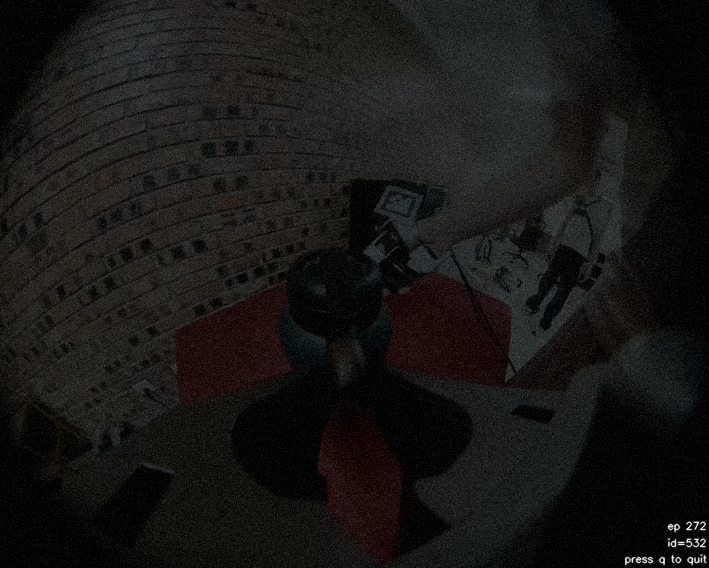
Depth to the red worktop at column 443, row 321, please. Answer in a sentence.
Its depth is about 0.389 m.
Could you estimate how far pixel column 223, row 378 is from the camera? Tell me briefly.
0.237 m or so.
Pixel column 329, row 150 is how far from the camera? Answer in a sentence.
I'd say 0.648 m.
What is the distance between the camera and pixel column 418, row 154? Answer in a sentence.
I'd estimate 1.156 m.
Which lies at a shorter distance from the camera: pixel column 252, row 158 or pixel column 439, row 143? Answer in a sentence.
Pixel column 252, row 158 is nearer.
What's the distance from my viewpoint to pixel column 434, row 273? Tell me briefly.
Close to 0.602 m.
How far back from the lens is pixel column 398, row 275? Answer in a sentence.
Pixel column 398, row 275 sits about 0.290 m away.
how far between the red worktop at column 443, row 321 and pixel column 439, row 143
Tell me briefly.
Around 1.942 m, point to point.
